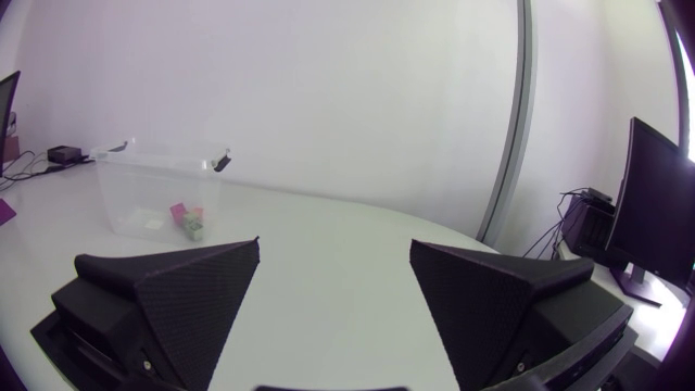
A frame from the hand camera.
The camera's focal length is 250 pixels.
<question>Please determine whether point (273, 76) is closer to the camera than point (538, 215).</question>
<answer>yes</answer>
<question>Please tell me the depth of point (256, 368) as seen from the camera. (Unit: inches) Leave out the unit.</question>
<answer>8.3</answer>
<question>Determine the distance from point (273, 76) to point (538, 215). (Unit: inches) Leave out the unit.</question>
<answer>52.2</answer>
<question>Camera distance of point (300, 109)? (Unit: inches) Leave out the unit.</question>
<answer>29.3</answer>
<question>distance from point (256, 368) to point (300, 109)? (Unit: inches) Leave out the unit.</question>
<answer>27.2</answer>
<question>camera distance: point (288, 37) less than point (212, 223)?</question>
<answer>no</answer>
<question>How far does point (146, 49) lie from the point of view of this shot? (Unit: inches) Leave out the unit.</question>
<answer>24.4</answer>
